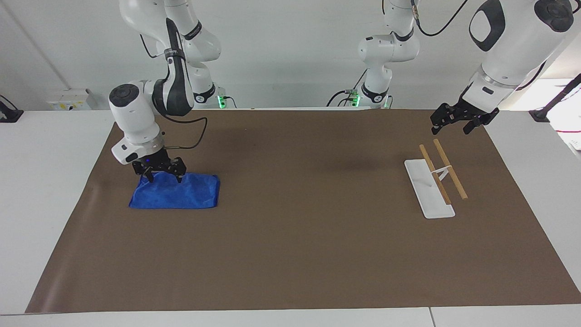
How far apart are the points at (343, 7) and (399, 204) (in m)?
1.12
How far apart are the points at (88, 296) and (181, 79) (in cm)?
66.9
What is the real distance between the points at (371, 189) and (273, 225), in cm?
38.0
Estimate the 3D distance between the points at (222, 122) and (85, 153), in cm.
53.5
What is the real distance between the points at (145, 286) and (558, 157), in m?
1.59
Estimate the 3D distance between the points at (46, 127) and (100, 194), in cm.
46.7
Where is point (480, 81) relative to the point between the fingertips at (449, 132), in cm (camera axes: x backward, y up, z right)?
18.7, 8.7, -4.1
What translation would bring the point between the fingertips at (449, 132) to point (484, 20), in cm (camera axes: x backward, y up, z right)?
20.8, 20.3, -4.8
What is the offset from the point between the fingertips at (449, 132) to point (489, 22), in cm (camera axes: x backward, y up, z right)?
22.2, 19.2, -4.6
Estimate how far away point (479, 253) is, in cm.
88.6
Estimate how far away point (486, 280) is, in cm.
84.0
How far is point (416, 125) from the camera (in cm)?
119.7
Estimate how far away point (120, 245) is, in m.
0.88
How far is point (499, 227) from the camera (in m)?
0.94
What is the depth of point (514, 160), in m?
1.11
